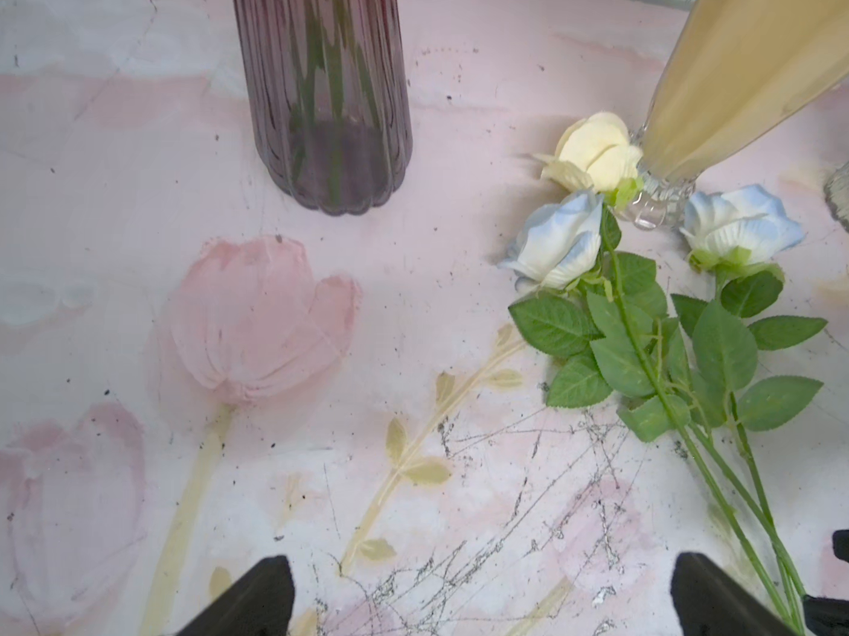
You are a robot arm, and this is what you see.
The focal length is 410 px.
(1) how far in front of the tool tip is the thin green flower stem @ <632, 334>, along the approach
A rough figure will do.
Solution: 8 in
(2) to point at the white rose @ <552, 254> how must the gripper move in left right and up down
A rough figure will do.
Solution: right: 2 in / up: 1 in
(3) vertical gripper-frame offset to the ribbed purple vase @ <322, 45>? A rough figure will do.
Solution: up: 5 in
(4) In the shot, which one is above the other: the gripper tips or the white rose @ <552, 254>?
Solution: the white rose @ <552, 254>
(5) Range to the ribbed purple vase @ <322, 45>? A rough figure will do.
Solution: 7 in
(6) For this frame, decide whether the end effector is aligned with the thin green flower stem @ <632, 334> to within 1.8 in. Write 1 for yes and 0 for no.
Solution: 0
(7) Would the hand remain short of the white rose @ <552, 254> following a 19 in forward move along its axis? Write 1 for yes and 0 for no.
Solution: 0
